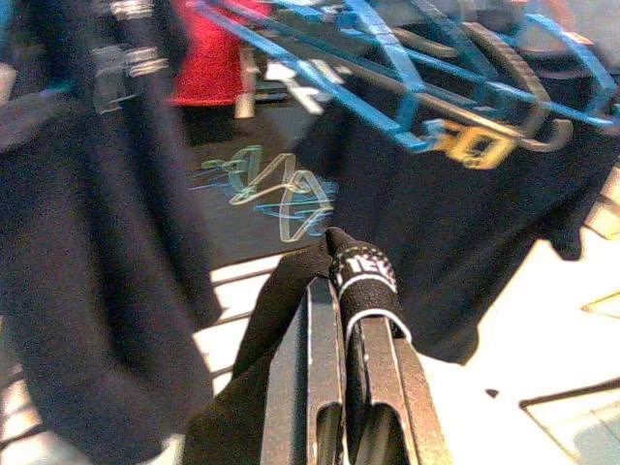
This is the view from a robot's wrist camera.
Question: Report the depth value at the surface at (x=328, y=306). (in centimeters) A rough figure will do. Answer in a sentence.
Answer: The camera's distance to the surface at (x=328, y=306) comes out to 8 cm.

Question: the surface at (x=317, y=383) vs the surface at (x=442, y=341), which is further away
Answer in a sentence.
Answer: Between the surface at (x=317, y=383) and the surface at (x=442, y=341), the one lying at greater depth is the surface at (x=442, y=341).

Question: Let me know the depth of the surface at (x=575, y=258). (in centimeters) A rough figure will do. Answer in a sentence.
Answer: The photo places the surface at (x=575, y=258) at a depth of 61 cm.

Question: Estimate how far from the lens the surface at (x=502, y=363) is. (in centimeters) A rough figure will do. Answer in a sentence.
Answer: The camera is separated from the surface at (x=502, y=363) by 105 cm.

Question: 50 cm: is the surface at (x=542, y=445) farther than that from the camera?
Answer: yep

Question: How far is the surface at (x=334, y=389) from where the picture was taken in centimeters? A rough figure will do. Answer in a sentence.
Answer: Measured from the camera, the surface at (x=334, y=389) is 6 cm away.

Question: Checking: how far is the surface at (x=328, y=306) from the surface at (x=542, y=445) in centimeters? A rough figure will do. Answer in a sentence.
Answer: From the surface at (x=328, y=306) to the surface at (x=542, y=445) it is 110 cm.

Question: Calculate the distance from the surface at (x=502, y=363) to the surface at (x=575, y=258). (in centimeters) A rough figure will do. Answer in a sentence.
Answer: The Euclidean distance from the surface at (x=502, y=363) to the surface at (x=575, y=258) measures 55 cm.

